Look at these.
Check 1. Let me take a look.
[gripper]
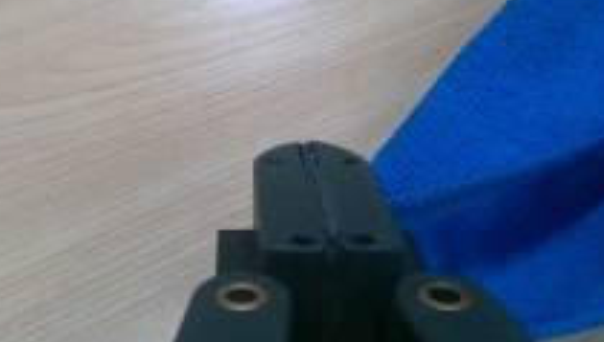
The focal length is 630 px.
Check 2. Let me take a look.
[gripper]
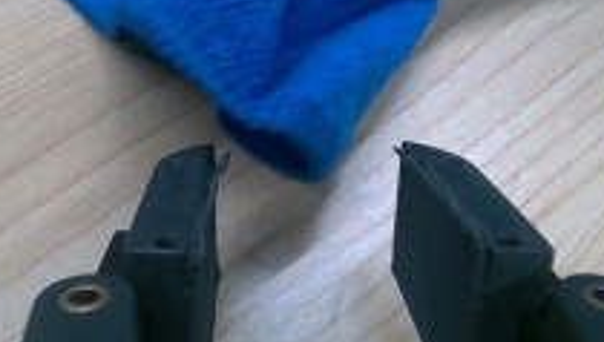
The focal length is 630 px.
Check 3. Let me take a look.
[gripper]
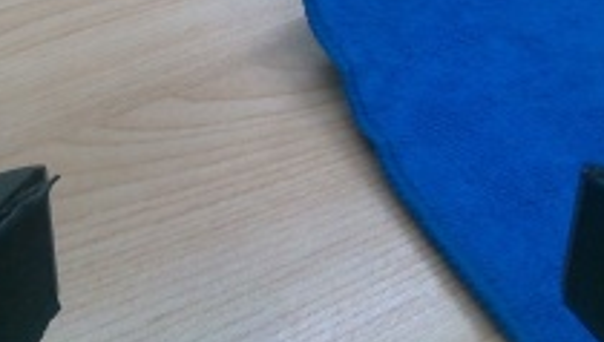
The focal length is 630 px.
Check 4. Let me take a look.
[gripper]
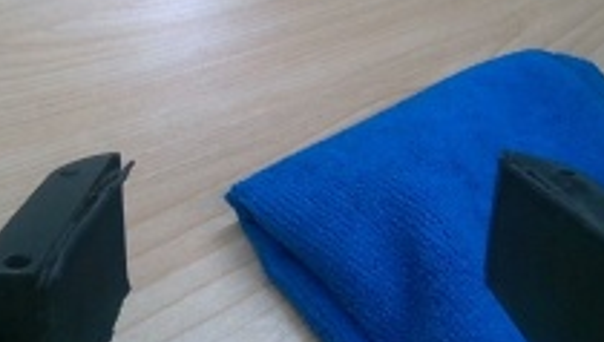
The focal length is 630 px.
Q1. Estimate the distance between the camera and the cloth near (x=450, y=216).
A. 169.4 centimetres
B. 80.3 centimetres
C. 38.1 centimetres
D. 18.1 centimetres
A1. D.

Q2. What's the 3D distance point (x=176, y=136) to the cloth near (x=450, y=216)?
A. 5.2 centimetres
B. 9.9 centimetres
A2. B.

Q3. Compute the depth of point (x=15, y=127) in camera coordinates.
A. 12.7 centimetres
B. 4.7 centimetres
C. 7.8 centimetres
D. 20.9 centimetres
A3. D.

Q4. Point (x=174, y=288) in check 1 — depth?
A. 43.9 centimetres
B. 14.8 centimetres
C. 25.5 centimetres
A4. B.

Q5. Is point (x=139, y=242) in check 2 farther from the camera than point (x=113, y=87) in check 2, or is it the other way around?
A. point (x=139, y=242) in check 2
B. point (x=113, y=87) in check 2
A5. B.

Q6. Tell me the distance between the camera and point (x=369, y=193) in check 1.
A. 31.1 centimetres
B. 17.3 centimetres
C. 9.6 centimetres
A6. C.

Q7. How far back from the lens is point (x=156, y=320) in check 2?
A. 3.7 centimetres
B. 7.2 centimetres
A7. B.

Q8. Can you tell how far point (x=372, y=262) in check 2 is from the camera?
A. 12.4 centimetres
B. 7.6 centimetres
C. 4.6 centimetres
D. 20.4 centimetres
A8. A.

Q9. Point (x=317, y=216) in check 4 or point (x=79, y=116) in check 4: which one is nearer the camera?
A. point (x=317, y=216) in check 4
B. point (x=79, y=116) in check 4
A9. A.

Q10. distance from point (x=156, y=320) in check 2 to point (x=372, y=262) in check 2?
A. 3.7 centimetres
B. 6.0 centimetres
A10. B.

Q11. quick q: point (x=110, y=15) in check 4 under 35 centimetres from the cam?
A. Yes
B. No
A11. A.

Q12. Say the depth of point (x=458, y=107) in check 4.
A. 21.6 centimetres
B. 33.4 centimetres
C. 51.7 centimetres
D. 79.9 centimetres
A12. A.

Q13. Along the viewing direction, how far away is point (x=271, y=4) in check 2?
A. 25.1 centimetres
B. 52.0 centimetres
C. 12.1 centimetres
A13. C.

